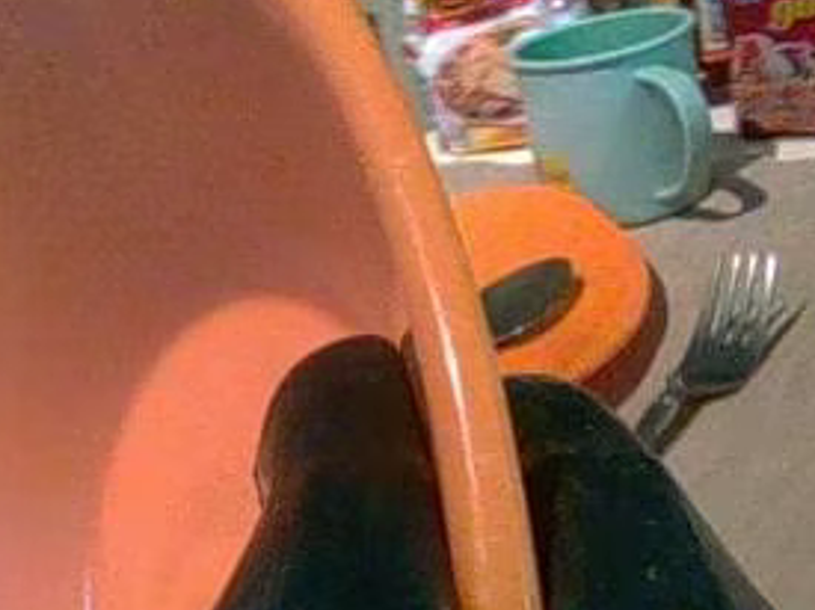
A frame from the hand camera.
The estimated width of the green mug located at x=614, y=99 is 7.5 cm.
Measured point to point, the green mug located at x=614, y=99 and the fork located at x=748, y=318 are 12.5 cm apart.
In this image, the depth of the fork located at x=748, y=318 is roughly 42.7 cm.
